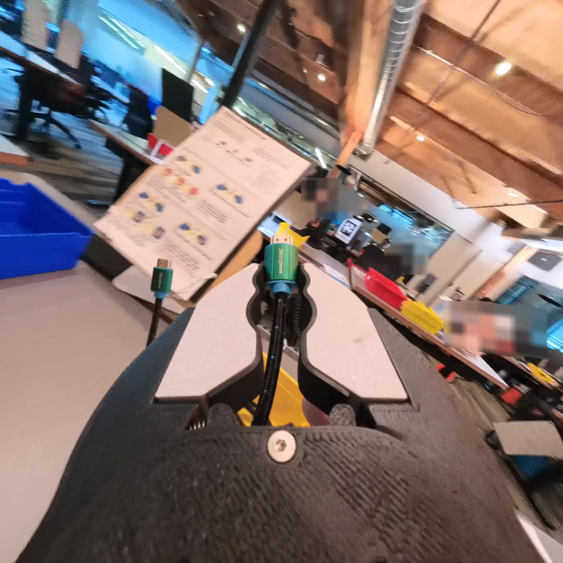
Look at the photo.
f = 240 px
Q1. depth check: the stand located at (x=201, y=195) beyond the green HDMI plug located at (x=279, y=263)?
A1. yes

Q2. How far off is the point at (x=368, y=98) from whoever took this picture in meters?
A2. 4.01

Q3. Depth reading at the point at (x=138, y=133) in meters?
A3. 3.77

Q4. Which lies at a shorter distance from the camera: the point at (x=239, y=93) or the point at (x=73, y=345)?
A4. point at (x=73, y=345)

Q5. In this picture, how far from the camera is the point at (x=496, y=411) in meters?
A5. 3.45

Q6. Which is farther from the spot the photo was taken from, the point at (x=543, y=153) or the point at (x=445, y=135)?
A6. point at (x=445, y=135)

